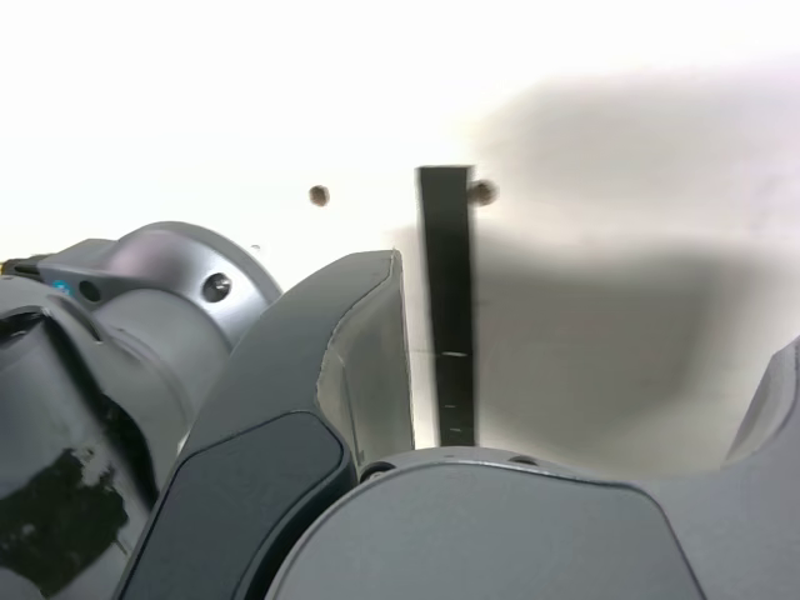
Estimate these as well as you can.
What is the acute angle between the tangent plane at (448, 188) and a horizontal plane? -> Around 0°.
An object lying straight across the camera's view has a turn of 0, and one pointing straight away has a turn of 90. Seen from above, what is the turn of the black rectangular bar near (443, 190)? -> Around 85°.
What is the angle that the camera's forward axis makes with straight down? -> Around 34°.
